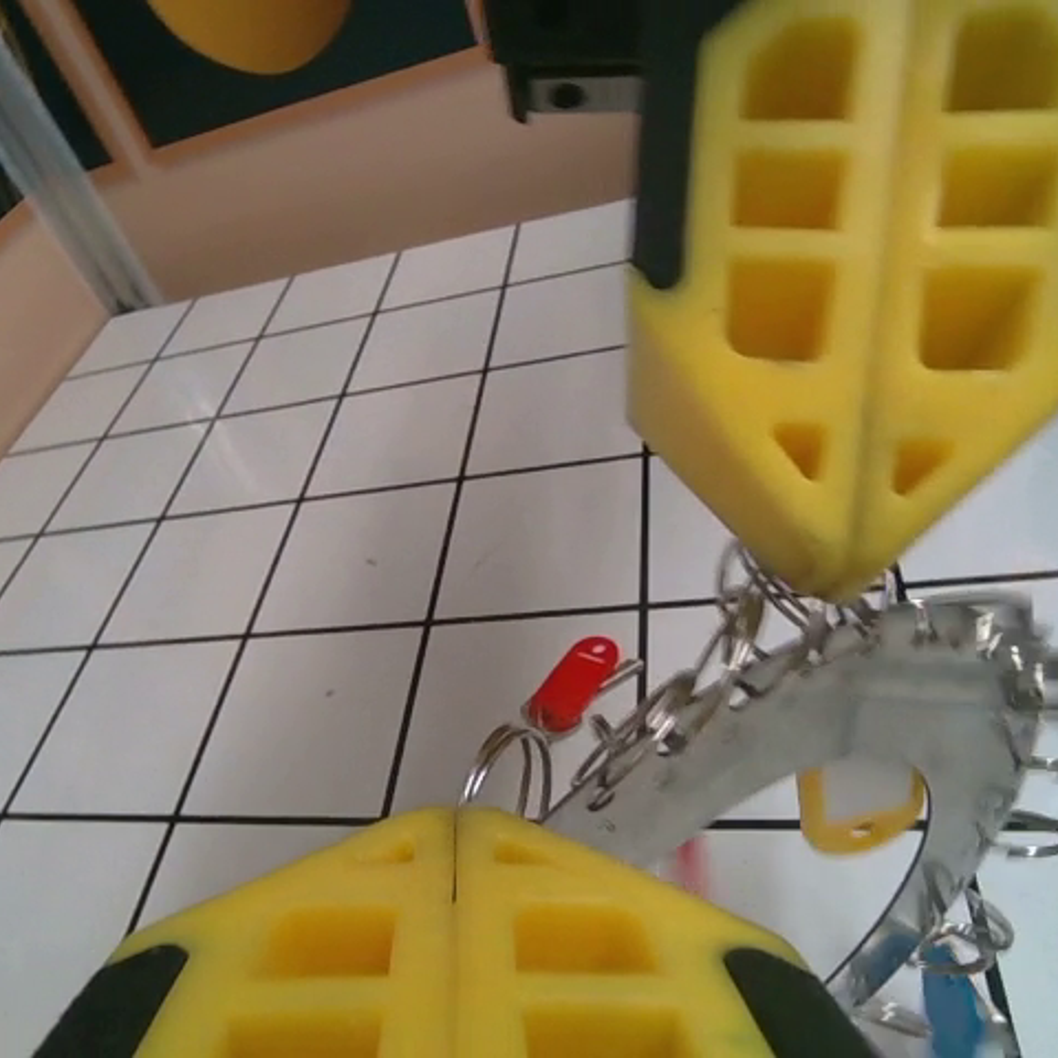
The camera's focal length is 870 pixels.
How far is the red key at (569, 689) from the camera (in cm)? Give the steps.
Physical size ~ 4.7 cm
Endpoints: (540, 726), (609, 640)
Size in the image = sqrt((609 - 540)**2 + (726 - 640)**2) = 110 px
Distance from the camera = focal length * physical size / size in the image = 870 * 4.7 / 110 = 37.2 cm
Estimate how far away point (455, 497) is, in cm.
46.9
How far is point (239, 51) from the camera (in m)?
0.702
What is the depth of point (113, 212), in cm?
82.6
